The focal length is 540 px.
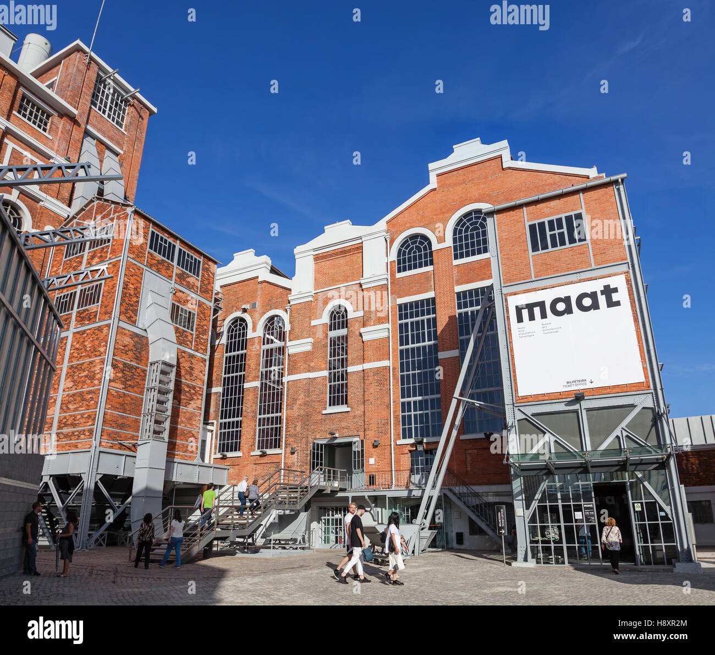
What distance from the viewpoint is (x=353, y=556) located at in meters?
11.5

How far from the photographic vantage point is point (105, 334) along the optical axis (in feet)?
78.2

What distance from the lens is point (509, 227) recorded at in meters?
20.2

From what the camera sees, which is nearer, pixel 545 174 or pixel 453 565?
pixel 453 565

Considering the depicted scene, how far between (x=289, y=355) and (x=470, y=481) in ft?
41.3

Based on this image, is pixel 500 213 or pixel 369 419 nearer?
pixel 500 213

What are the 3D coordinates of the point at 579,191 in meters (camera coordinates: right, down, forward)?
(7.99, -4.89, 19.36)

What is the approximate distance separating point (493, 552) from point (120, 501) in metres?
16.1

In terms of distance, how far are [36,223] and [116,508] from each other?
15688 mm

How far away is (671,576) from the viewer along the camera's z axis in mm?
13602

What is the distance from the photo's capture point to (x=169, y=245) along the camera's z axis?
2812 cm

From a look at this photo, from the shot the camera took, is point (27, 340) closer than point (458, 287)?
Yes

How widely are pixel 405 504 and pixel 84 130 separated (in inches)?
1215

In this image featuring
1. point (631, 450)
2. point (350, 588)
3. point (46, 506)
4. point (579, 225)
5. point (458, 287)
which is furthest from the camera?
point (458, 287)

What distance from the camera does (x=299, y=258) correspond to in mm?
32312

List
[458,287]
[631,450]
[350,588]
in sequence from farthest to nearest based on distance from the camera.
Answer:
[458,287] > [631,450] > [350,588]

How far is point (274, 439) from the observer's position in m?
30.0

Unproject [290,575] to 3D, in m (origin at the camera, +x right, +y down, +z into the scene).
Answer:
(-1.65, 6.11, 13.30)

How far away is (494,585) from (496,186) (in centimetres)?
2023

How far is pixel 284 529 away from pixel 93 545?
8.05m

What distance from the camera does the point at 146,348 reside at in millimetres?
25312

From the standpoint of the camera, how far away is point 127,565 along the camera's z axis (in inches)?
592

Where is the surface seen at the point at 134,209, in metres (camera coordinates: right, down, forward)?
(-10.87, -5.72, 26.25)
